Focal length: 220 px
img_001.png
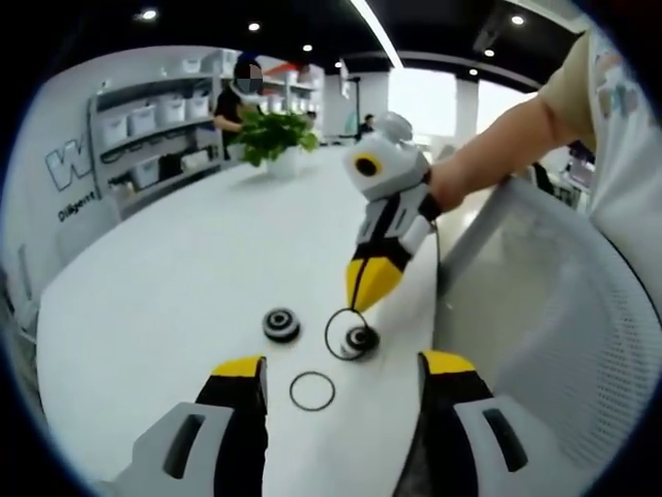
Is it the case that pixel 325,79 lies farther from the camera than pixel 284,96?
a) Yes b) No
a)
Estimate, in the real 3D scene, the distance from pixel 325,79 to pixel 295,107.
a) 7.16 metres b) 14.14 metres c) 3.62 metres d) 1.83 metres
d)
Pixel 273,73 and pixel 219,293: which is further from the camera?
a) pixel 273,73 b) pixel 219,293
a)
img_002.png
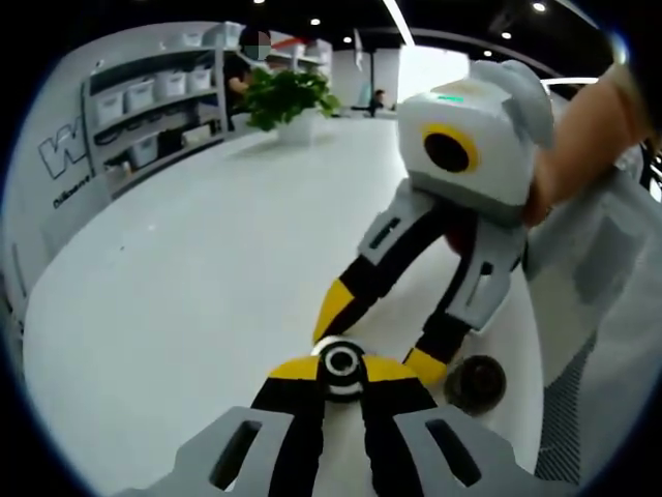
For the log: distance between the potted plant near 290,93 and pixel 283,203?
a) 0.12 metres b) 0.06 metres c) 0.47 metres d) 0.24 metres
c)
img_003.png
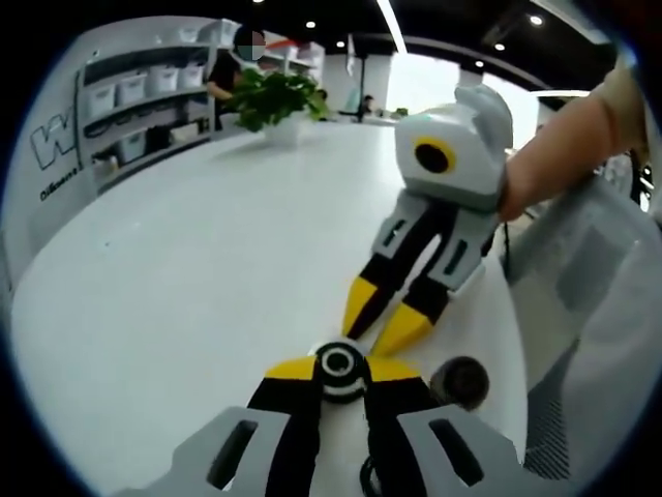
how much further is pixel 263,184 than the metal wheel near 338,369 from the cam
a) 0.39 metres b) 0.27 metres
b)
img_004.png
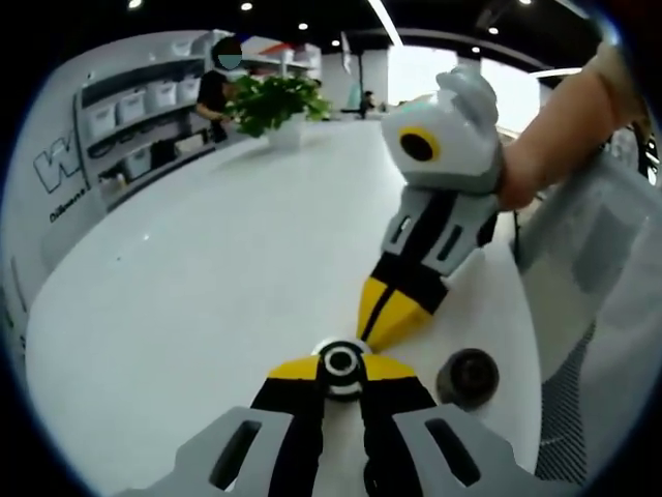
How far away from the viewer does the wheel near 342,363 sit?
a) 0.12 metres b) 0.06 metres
a)
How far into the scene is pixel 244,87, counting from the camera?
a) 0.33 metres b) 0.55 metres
b)
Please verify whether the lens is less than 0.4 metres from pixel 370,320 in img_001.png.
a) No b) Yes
b)
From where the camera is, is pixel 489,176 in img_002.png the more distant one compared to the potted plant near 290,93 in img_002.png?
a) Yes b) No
b)
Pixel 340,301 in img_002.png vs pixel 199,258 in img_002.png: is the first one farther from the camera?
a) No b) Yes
a)
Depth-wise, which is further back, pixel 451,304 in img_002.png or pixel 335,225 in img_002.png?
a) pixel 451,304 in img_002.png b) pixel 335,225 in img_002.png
b)
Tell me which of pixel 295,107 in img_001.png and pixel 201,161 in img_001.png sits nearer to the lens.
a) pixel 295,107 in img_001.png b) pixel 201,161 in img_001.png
b)
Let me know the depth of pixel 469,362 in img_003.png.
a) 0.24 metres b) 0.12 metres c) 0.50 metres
b)
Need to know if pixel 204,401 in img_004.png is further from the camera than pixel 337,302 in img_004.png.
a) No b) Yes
a)
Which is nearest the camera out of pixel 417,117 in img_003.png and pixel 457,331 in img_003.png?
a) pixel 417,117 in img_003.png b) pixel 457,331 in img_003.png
a)
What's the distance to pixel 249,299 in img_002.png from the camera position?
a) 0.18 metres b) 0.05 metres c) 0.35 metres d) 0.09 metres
a)
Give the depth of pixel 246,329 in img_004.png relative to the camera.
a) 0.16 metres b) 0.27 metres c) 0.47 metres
a)
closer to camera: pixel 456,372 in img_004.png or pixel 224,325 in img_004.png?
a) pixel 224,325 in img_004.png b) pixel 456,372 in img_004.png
b)
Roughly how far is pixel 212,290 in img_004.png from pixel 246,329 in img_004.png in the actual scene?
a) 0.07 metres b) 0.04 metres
a)
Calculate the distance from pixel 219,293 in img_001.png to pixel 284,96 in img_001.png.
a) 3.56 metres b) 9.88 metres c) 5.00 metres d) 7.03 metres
a)
